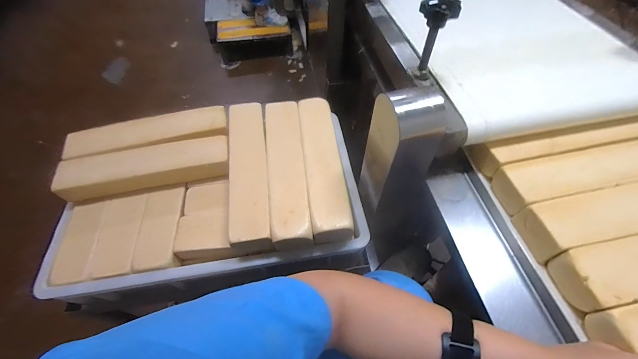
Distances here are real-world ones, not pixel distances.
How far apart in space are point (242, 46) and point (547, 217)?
6.896ft

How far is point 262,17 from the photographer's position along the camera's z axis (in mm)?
2038

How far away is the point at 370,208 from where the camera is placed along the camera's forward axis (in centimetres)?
58.7

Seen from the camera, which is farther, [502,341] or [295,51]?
[295,51]

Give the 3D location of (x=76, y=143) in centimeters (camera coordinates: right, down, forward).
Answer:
(-55.4, -8.2, 64.8)

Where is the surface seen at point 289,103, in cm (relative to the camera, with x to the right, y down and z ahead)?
(-7.3, -18.8, 69.6)

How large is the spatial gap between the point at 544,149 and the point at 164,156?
738 mm

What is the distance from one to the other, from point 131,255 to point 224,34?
194.7 cm

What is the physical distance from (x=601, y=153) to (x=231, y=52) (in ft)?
6.943

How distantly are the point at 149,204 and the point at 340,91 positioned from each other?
61.8 cm

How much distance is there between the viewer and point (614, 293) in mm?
356

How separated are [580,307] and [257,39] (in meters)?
2.172

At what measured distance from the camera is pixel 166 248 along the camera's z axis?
556 mm

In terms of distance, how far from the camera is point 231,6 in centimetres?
225.6

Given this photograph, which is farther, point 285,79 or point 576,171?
point 285,79

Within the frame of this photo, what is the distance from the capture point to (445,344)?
290 millimetres

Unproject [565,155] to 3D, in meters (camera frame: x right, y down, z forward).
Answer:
(0.419, -0.041, 0.481)

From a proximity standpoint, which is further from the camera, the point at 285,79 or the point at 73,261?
the point at 285,79

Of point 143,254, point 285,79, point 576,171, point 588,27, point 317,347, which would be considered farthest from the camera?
point 285,79

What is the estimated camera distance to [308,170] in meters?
0.586

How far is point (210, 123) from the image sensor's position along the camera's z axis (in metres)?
0.673

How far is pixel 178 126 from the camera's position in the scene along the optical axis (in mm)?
661

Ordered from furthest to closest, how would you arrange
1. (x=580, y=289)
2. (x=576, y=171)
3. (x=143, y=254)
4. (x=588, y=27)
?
(x=588, y=27) → (x=143, y=254) → (x=576, y=171) → (x=580, y=289)
